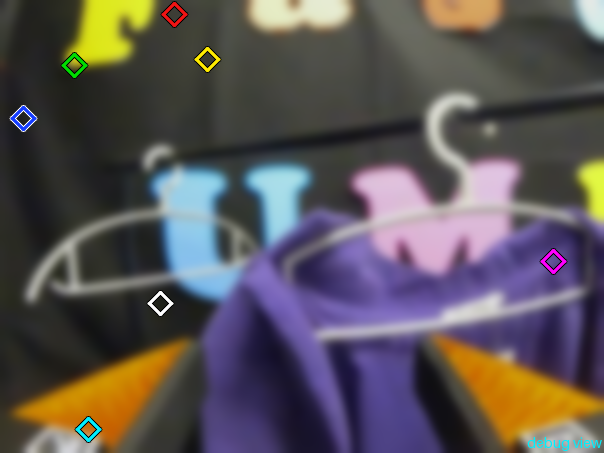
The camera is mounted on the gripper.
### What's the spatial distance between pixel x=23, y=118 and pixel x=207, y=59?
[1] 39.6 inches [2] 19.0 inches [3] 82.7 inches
[2]

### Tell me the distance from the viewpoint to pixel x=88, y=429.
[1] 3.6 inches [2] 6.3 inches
[1]

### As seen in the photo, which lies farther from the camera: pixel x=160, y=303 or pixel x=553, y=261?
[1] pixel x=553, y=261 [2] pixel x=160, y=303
[2]

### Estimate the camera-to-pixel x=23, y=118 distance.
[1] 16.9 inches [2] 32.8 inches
[2]

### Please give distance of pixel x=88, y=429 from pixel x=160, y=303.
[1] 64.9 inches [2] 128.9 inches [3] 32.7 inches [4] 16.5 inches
[3]

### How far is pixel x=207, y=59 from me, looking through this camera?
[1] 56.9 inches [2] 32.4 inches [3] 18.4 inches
[2]

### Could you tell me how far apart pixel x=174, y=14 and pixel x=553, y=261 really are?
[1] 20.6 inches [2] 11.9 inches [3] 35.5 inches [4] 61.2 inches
[3]

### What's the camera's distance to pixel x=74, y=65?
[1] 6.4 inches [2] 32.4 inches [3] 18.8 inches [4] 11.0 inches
[2]

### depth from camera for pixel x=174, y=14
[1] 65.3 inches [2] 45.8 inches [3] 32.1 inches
[3]

